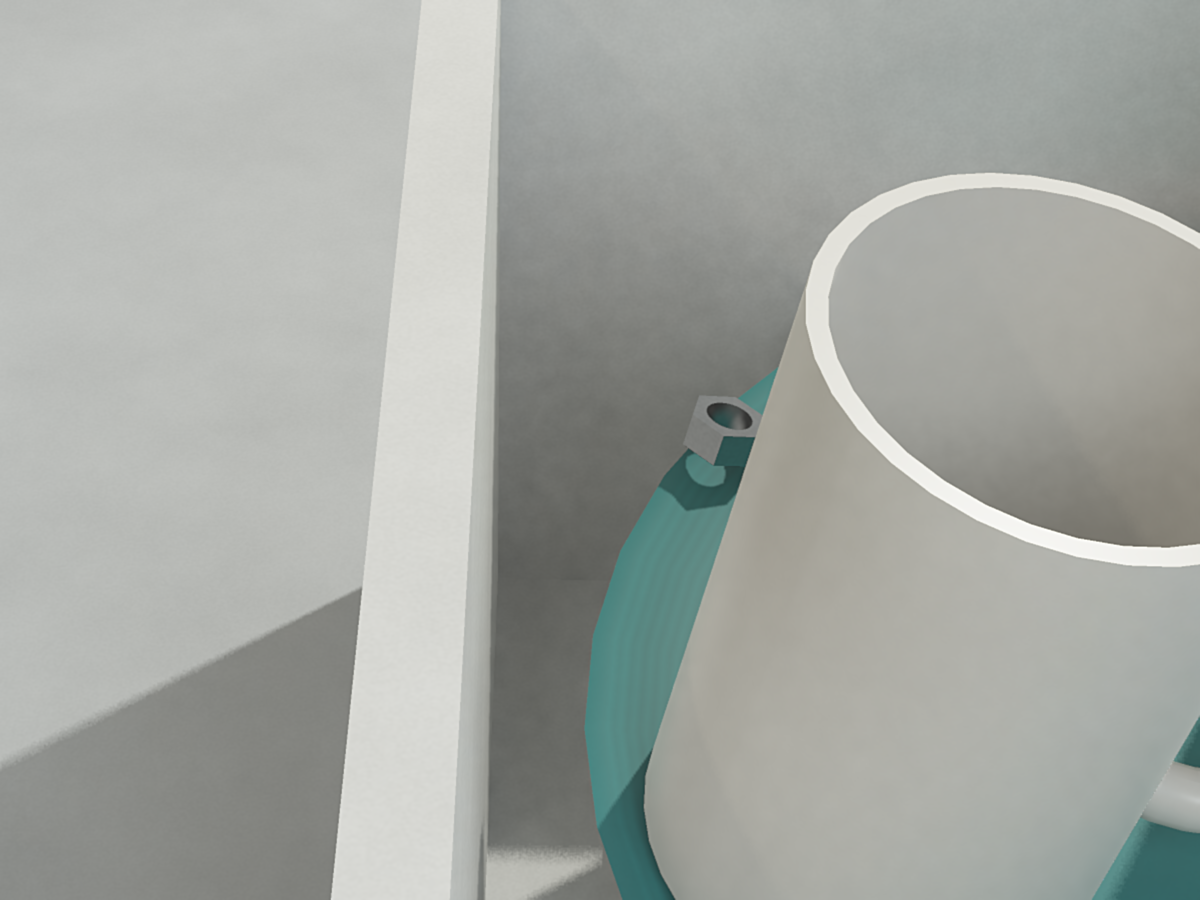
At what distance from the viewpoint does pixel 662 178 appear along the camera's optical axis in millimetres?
484

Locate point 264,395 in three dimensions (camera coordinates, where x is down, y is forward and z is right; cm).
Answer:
(-1.4, 60.8, -8.5)

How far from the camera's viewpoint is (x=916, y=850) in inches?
13.08

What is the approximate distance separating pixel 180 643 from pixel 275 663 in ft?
0.074

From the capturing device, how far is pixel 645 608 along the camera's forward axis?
416 mm

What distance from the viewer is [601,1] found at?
45.7 centimetres

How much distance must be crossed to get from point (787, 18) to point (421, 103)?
0.092 m

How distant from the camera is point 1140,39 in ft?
1.520

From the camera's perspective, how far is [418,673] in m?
0.301

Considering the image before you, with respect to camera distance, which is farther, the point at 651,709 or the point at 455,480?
the point at 651,709

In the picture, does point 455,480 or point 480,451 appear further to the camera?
point 480,451

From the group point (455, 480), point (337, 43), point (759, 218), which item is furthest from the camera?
point (337, 43)

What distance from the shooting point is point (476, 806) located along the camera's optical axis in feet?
1.290

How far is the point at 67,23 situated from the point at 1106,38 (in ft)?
1.268

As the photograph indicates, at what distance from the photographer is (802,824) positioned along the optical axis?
33.9cm

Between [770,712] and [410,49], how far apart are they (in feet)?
1.450

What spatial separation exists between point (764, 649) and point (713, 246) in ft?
0.588

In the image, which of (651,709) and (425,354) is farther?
(651,709)

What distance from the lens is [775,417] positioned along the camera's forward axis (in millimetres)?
320

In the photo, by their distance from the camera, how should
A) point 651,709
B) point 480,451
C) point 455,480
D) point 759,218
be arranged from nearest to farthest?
point 455,480 → point 480,451 → point 651,709 → point 759,218

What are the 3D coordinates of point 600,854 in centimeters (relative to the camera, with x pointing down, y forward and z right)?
(8.3, 49.4, 0.0)

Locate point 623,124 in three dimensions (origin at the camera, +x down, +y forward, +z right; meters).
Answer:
(-0.064, 0.475, 0.005)

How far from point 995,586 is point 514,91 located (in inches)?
8.14
